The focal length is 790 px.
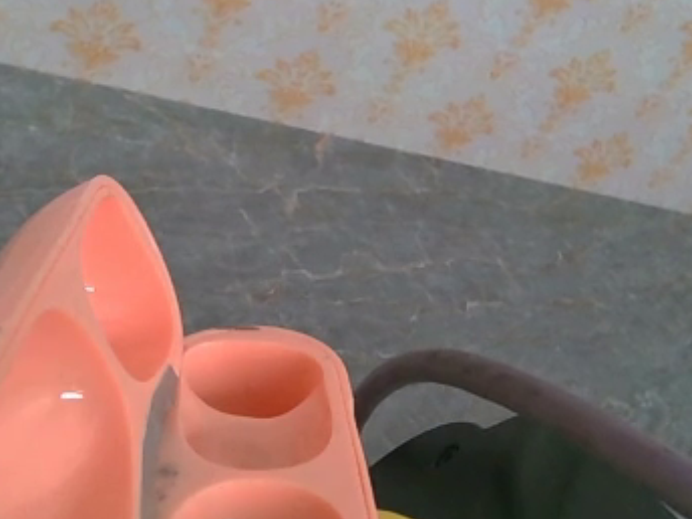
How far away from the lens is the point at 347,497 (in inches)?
2.79

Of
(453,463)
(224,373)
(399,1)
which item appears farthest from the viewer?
(399,1)

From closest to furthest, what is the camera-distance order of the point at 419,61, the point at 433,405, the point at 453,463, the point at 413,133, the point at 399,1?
the point at 453,463 < the point at 433,405 < the point at 399,1 < the point at 419,61 < the point at 413,133

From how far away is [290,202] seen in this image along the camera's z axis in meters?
0.532

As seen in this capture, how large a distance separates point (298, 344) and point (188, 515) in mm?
29

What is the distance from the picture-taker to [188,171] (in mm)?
506

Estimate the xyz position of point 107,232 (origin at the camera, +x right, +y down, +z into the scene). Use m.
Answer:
(-0.026, -0.003, 0.083)

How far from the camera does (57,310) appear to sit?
0.066 metres

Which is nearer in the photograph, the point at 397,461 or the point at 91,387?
the point at 91,387

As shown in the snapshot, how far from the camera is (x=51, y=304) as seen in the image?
0.065 meters

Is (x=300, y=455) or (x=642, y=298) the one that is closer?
(x=300, y=455)

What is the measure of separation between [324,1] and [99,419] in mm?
486

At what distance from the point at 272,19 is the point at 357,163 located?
0.422 feet

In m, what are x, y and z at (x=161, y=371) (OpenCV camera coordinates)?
(-0.020, 0.012, 0.084)

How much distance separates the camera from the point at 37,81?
497 mm

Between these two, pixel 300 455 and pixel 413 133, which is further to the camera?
pixel 413 133

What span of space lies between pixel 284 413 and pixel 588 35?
22.09 inches

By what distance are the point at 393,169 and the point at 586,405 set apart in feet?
1.578

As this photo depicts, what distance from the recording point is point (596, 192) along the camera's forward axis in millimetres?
732

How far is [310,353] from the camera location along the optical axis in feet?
0.300

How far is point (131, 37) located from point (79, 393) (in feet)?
1.565

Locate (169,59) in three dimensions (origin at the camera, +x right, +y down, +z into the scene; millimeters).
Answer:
(-119, -135, 525)

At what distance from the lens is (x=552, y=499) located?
0.141 m
